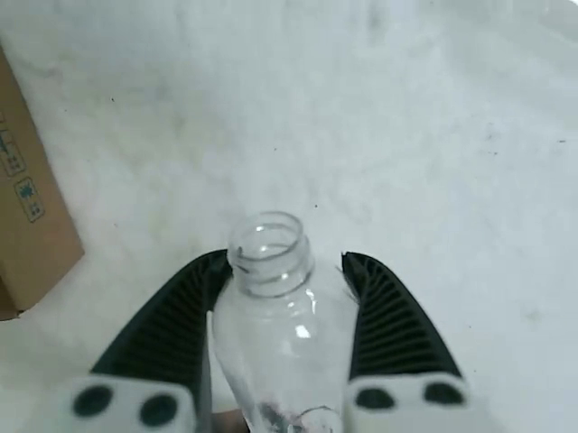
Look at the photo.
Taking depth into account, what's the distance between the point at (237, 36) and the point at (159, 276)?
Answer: 13 centimetres
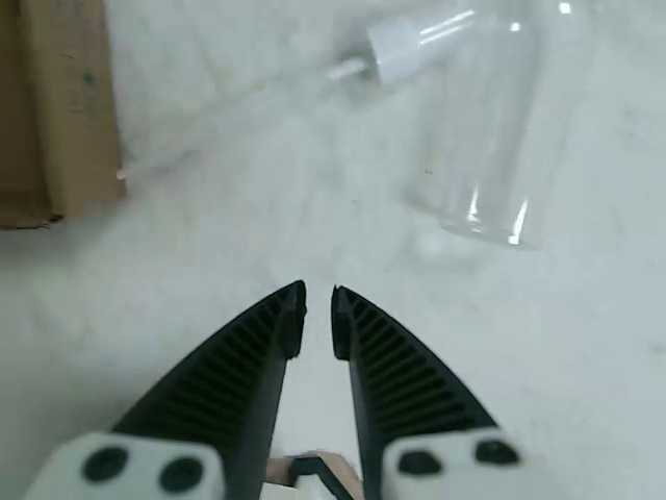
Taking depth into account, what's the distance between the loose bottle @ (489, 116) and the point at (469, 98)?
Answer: 1 centimetre
